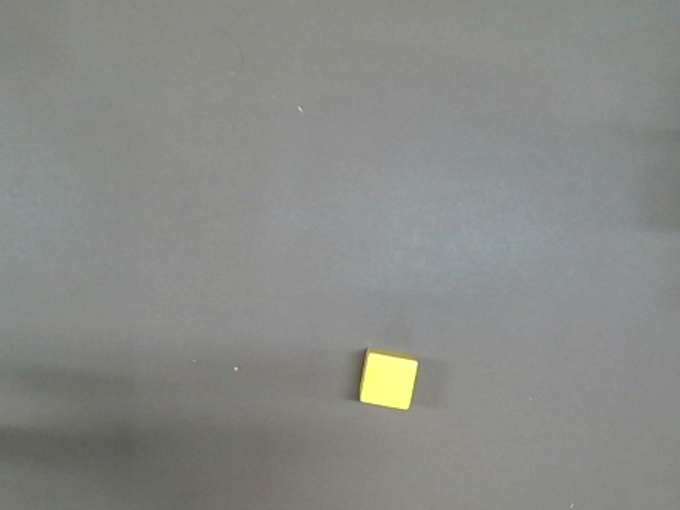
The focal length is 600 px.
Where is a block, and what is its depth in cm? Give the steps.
Pixel: (388, 379)
Edges: (360, 375), (416, 384)
Size in the image = √((416 - 360)² + (384 - 375)²) = 57 px
Physical size ≈ 5.5 cm
Depth = focal length × physical size / size in the image = 600 × 5.5 / 57 = 57.9 cm
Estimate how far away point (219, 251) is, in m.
0.61
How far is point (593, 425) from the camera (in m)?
0.64
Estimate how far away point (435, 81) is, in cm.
59.6
